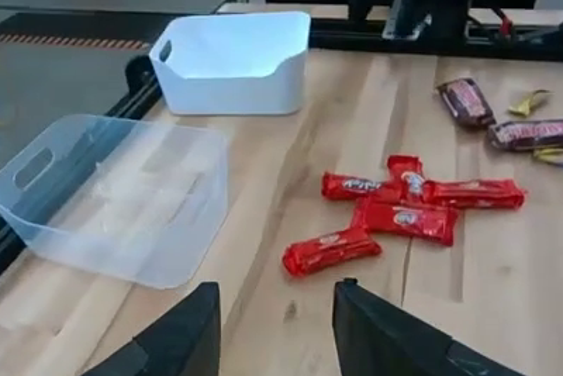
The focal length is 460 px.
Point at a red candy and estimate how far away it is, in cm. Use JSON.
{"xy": [308, 257], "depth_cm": 39.1}
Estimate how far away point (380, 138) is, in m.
0.53
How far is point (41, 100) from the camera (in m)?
2.59
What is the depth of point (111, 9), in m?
3.53
